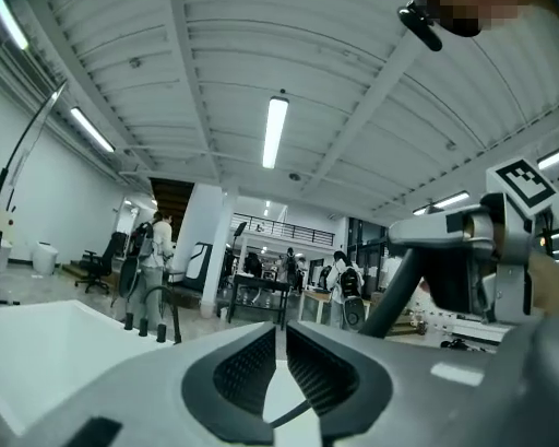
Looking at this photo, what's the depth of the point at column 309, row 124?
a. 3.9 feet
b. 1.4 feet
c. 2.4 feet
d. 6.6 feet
d.
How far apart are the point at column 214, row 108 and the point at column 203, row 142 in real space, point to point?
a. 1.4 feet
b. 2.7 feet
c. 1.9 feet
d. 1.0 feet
c.
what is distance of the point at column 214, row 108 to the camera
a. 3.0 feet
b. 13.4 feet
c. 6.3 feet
c.
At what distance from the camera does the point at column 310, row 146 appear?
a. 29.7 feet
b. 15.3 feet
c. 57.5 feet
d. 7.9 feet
d.
